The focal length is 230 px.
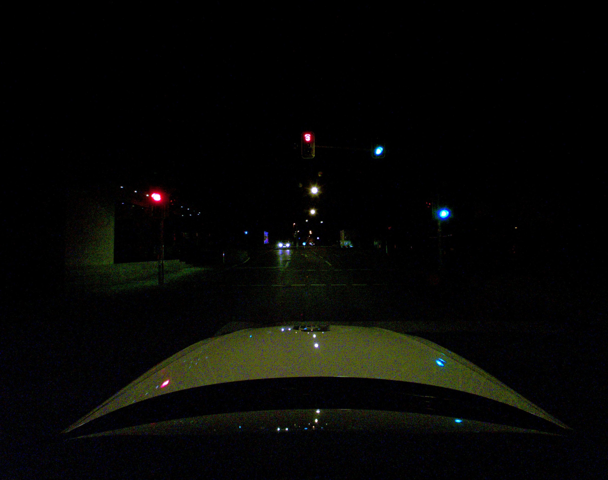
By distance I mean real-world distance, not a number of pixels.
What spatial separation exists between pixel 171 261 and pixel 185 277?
231 centimetres

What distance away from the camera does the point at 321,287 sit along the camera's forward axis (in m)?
7.44

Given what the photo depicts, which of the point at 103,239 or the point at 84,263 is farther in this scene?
the point at 103,239

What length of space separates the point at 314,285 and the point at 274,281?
1.65 m

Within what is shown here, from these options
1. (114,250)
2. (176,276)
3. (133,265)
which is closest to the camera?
(114,250)

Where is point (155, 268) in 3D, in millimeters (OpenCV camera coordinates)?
(-6624, 1266, 9858)

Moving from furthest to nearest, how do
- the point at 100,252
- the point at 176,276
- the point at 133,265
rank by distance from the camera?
the point at 176,276 > the point at 133,265 > the point at 100,252

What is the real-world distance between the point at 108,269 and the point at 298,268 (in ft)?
26.0

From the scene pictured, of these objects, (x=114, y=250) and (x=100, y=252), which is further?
(x=114, y=250)

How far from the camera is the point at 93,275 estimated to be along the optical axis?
23.1 feet

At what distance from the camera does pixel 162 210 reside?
320 inches

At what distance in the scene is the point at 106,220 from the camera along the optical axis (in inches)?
297

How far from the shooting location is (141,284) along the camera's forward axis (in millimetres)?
7759

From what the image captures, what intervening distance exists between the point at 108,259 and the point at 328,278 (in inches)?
302

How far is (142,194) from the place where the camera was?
8073mm

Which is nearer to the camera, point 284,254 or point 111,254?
point 111,254

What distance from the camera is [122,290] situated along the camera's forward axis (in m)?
6.88

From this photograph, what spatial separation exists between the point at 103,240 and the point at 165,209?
6.69 ft

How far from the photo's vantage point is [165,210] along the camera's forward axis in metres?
8.33

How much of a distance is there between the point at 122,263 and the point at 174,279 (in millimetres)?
1758

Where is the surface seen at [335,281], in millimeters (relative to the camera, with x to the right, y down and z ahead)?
(986, 1557, 8351)

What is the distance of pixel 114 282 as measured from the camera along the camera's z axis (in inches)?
306

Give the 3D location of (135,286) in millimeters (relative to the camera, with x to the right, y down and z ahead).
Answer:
(-5742, 1564, 7574)
